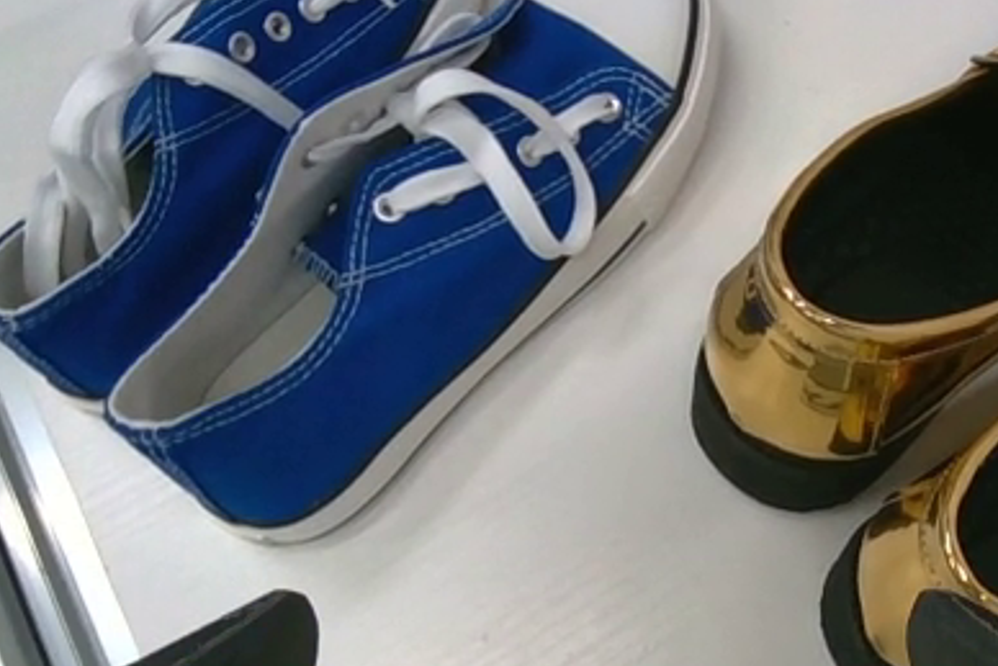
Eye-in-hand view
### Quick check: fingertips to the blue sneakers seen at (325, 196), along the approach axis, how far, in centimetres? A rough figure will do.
about 18 cm

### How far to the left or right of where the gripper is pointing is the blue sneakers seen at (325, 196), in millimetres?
88 mm to the left

